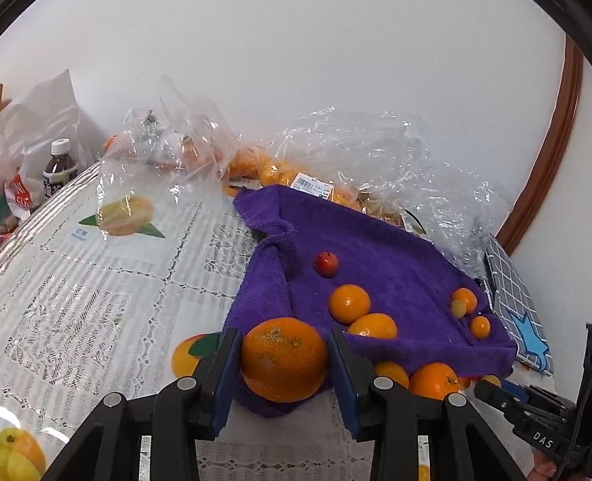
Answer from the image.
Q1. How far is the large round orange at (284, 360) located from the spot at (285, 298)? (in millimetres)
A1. Taking depth into account, the large round orange at (284, 360) and the spot at (285, 298) are 64 mm apart.

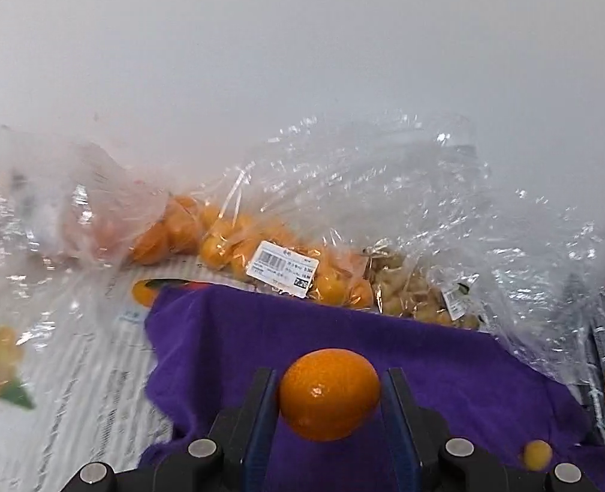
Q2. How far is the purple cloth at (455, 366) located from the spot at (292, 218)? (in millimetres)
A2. Taking depth into account, the purple cloth at (455, 366) and the spot at (292, 218) are 205 mm apart.

